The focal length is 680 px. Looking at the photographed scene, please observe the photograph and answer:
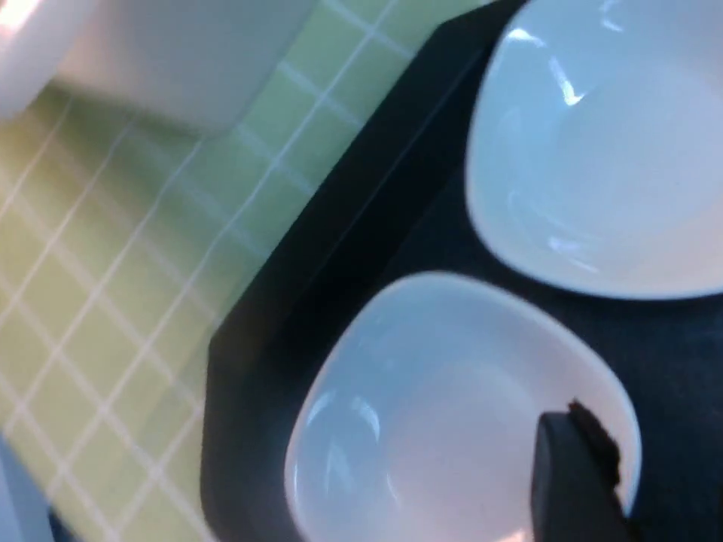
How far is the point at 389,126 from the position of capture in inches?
11.71

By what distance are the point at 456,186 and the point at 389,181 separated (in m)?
0.033

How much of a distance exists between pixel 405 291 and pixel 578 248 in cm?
7.1

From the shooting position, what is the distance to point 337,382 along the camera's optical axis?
29.3 cm

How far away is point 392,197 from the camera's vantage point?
0.991 feet

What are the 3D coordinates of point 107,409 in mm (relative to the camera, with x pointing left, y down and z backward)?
(136, 75, -374)

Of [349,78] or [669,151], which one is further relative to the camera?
[349,78]

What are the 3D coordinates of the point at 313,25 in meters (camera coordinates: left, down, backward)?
(0.025, -0.128, -0.363)

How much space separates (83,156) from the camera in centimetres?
41.6

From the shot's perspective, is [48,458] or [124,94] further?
[48,458]

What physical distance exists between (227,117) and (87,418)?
17.9 centimetres

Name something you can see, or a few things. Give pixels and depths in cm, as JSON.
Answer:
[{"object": "plate", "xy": [448, 406], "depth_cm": 28.3}]

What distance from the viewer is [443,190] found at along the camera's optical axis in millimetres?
310

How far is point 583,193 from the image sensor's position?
10.81 inches

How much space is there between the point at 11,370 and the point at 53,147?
0.442 feet

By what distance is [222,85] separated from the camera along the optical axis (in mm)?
342

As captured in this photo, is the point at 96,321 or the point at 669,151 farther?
the point at 96,321

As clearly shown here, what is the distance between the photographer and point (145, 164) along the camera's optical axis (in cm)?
39.4
